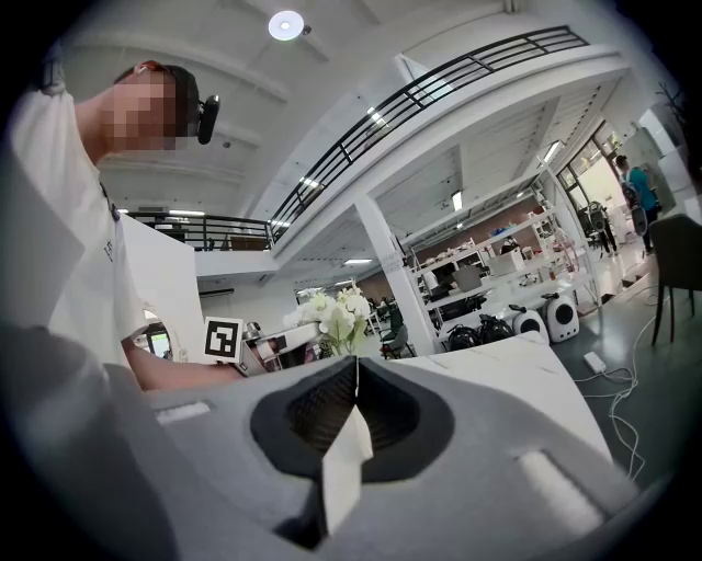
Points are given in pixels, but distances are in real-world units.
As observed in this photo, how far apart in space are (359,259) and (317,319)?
15.061 ft

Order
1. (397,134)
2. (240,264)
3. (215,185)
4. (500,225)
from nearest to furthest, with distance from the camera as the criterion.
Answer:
1. (397,134)
2. (240,264)
3. (215,185)
4. (500,225)

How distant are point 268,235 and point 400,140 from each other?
11.320 ft

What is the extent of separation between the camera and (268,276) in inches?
152.97

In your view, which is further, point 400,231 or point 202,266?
point 400,231

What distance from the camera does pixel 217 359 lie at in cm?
18.6

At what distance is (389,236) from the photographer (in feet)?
6.53

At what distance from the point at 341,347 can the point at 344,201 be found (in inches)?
91.05

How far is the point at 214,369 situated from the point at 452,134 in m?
2.45

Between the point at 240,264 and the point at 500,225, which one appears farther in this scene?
the point at 500,225

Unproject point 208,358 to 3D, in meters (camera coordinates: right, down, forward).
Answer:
(-0.214, 0.121, 0.181)

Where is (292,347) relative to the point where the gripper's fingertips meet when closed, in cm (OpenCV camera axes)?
(-9.3, 6.0, 13.5)

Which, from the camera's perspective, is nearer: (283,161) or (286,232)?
(286,232)

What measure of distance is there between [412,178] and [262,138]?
4134 millimetres

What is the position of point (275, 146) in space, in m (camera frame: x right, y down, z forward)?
(-1.995, -3.270, 3.301)

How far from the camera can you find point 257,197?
4.14m

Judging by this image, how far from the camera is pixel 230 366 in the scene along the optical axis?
21.0cm

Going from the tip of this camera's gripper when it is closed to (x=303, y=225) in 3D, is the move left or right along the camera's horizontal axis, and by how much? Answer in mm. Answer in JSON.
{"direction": "left", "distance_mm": 886}

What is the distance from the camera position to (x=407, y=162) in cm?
168.7

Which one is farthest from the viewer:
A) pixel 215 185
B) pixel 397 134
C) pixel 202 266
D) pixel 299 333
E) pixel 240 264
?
pixel 215 185

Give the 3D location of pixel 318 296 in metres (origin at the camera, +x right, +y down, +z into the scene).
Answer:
(-0.066, 0.036, 0.291)

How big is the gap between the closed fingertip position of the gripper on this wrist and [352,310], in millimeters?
180

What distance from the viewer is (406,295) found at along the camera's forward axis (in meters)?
1.87

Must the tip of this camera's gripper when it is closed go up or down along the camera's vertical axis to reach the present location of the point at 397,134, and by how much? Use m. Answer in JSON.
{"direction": "up", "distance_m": 1.771}

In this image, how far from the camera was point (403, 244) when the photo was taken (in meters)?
2.02

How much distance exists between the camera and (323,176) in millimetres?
2978

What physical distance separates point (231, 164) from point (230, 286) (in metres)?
3.48
